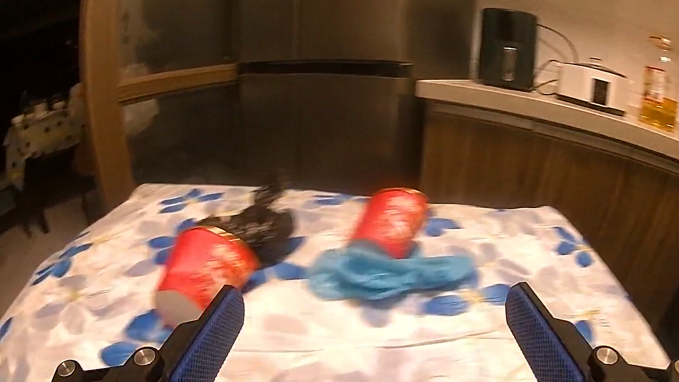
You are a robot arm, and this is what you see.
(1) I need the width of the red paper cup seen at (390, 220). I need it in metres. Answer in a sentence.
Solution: The red paper cup seen at (390, 220) has a width of 0.059 m.
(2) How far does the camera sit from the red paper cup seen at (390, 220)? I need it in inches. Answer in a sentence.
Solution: The camera sees the red paper cup seen at (390, 220) at a depth of 11.7 in.
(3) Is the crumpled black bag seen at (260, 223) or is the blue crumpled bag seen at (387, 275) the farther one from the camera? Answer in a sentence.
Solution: Between the crumpled black bag seen at (260, 223) and the blue crumpled bag seen at (387, 275), the more distant from the lens is the crumpled black bag.
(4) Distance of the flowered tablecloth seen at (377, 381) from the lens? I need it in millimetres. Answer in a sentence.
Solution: The camera is separated from the flowered tablecloth seen at (377, 381) by 200 mm.
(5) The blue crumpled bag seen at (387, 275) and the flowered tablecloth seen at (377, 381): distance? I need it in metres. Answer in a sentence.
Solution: Measured point to point, the blue crumpled bag seen at (387, 275) and the flowered tablecloth seen at (377, 381) are 0.095 m apart.
